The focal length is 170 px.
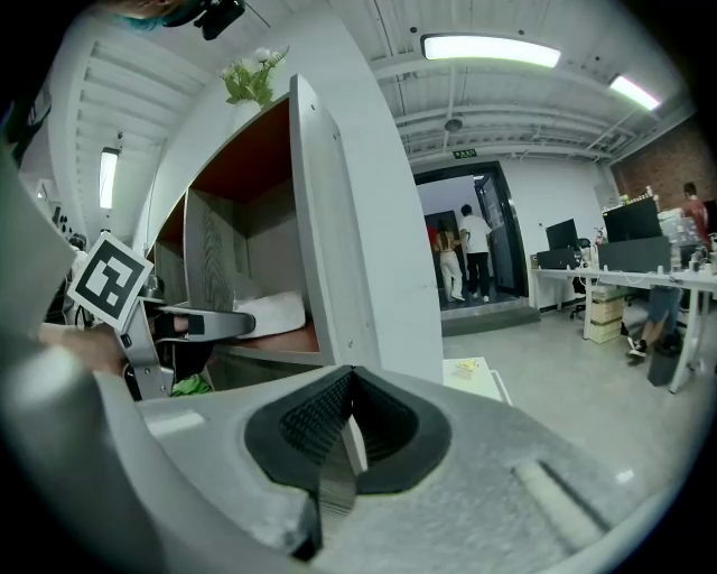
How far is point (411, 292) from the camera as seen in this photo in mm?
224

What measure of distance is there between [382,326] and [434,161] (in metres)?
3.102

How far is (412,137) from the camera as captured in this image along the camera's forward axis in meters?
1.835

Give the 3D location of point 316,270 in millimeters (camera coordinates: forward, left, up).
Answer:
(122, 29, 11)

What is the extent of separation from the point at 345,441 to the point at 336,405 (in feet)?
0.317

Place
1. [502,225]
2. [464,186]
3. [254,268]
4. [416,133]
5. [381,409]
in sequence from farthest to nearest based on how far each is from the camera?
[464,186], [502,225], [416,133], [254,268], [381,409]

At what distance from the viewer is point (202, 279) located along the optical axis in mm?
228

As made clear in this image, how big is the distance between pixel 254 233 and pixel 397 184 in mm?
287

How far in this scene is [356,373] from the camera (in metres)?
0.094

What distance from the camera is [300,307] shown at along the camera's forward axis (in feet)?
0.728

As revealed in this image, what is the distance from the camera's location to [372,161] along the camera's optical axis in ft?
0.738

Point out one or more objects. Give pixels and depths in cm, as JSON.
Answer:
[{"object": "pack", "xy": [269, 309], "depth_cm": 19.7}]

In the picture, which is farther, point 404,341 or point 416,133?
point 416,133

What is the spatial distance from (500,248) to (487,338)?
1.810 meters

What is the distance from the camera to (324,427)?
0.070m

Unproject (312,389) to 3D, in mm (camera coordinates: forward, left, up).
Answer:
(71, 21, -49)

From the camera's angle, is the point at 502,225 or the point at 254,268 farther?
the point at 502,225

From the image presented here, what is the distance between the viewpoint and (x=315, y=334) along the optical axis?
0.596ft
